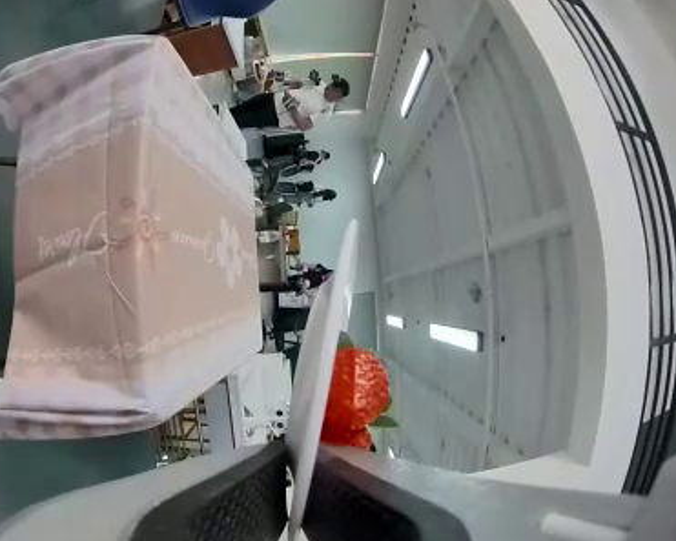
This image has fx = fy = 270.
### Pick the farther one: the point at (x=412, y=416) or the point at (x=188, y=75).
point at (x=412, y=416)

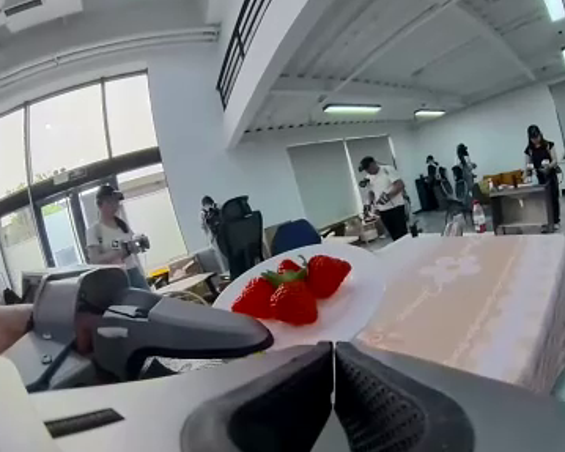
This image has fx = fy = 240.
### Pick the farther one: the point at (x=258, y=243) or the point at (x=301, y=161).
point at (x=301, y=161)

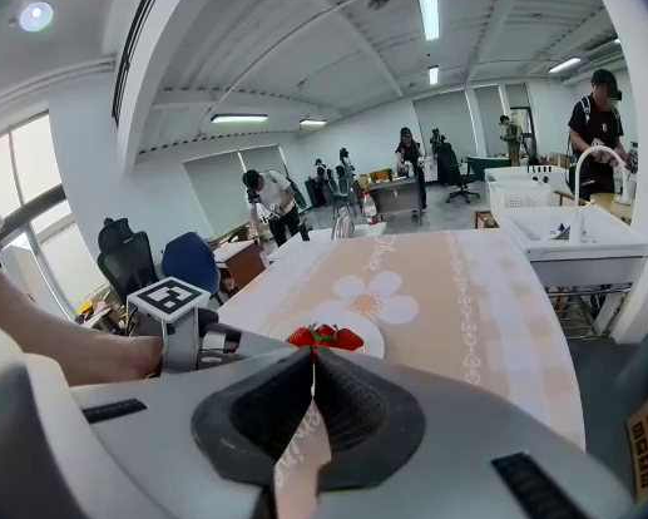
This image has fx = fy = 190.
### Pick the farther one: the point at (x=173, y=228) or the point at (x=198, y=236).
point at (x=173, y=228)

